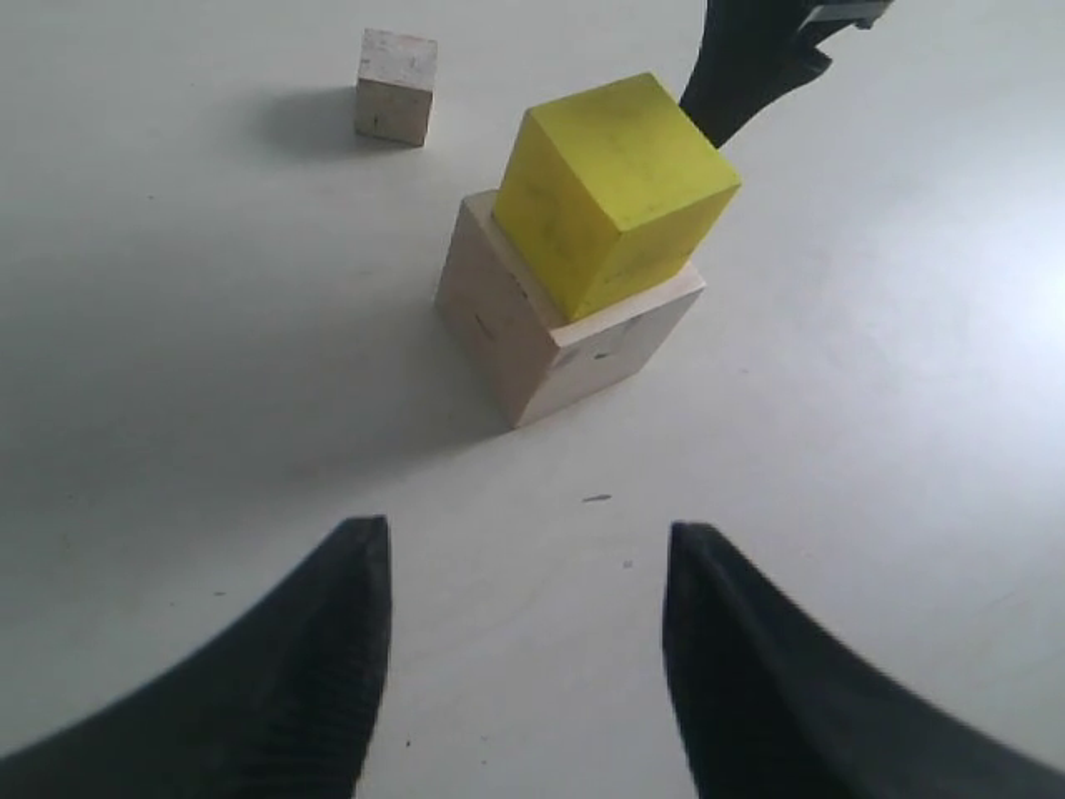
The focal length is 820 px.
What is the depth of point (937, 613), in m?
0.389
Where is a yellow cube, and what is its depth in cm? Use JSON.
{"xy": [616, 187], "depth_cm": 28.1}
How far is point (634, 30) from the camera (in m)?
0.553
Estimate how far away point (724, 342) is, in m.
0.438
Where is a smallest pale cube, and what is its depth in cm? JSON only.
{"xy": [396, 65], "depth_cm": 42.6}
